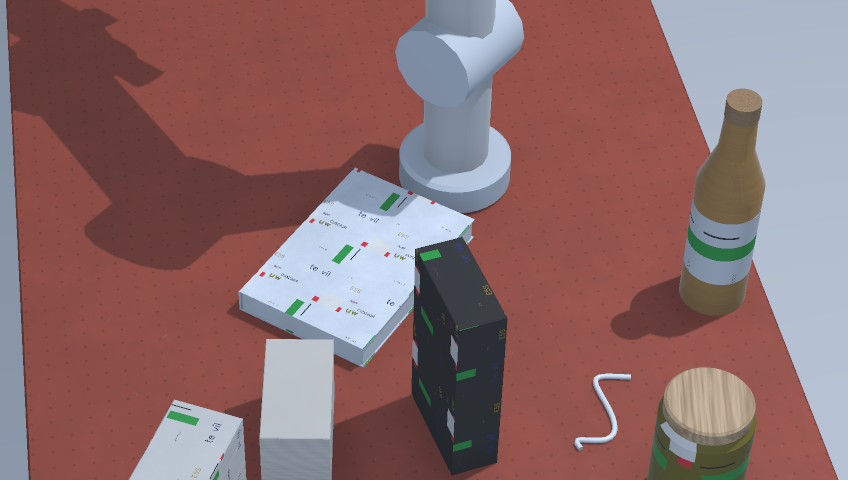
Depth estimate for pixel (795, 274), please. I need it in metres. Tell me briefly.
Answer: About 2.94 metres from the camera.
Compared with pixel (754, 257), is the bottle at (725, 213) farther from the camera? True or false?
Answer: False.
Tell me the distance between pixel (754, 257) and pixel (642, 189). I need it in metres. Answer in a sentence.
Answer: It comes to 0.97 metres.
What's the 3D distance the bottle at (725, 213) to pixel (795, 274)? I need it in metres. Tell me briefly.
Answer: Approximately 1.15 metres.
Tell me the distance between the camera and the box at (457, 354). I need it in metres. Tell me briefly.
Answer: Close to 1.66 metres.
